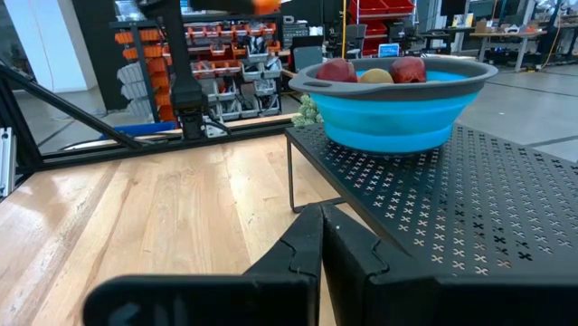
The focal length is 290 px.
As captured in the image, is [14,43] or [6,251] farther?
[14,43]

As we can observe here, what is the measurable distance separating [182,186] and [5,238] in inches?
10.39

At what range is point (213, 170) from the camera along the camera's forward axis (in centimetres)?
62.1

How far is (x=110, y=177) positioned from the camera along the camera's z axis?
61.6 cm

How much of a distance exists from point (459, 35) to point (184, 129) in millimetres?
5808

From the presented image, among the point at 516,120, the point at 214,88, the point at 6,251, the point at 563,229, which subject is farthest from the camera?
the point at 516,120

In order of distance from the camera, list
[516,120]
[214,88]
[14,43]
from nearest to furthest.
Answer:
[214,88] < [516,120] < [14,43]

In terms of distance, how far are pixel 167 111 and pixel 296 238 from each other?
2.794 meters

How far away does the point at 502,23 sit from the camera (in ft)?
16.146

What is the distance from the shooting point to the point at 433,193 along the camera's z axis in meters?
0.241

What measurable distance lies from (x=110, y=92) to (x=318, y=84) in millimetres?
4064

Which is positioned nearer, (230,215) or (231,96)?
(230,215)

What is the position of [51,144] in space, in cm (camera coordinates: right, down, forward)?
(-244.0, -19.0, 297.5)

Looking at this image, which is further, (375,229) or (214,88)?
(214,88)

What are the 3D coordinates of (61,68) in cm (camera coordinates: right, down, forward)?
(-317.4, -131.5, 404.4)

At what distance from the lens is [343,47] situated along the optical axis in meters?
3.335

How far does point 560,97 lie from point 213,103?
4629mm

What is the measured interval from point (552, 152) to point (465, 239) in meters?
3.101

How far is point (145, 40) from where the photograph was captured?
2.372m

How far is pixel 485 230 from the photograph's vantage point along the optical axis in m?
0.195

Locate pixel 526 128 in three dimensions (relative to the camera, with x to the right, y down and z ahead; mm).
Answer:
(2467, -361, 2999)

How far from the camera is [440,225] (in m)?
0.202

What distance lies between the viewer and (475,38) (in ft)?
17.254
